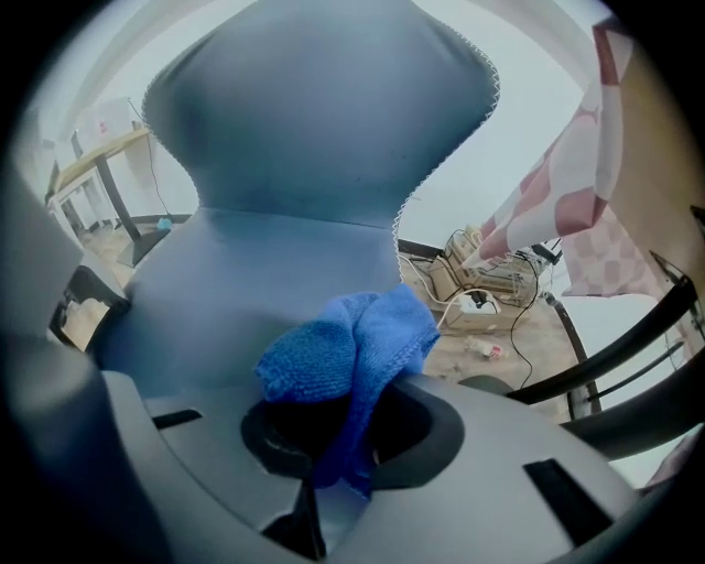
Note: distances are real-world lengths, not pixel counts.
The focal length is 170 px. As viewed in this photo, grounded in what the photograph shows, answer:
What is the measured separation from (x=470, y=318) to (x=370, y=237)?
0.627 meters

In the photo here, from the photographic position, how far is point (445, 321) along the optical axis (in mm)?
670

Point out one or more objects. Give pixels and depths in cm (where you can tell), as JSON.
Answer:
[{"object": "seat", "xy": [221, 297], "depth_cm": 13.6}, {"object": "bright blue cloth", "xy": [353, 342]}, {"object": "power strip", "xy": [486, 306], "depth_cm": 57.1}, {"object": "red-and-white checked cloth", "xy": [584, 187]}]

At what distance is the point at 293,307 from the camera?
145mm

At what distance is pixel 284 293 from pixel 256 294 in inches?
1.13

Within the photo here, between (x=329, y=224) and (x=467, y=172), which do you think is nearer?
(x=329, y=224)

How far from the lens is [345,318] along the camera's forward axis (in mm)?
102

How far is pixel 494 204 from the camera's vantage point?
2.194 feet

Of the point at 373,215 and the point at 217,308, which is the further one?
the point at 373,215

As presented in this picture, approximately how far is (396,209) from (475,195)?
2.494ft

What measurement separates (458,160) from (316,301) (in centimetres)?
84.5

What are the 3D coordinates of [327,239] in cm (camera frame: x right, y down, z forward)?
(-3.8, -5.7, 21.3)

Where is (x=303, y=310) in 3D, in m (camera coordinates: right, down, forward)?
(-0.048, 0.025, 0.145)

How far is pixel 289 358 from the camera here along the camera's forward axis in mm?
70

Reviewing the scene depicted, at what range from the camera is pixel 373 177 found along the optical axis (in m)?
0.191

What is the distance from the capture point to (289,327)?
0.433 feet

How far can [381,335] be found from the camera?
0.318 feet

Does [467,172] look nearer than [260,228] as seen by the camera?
No
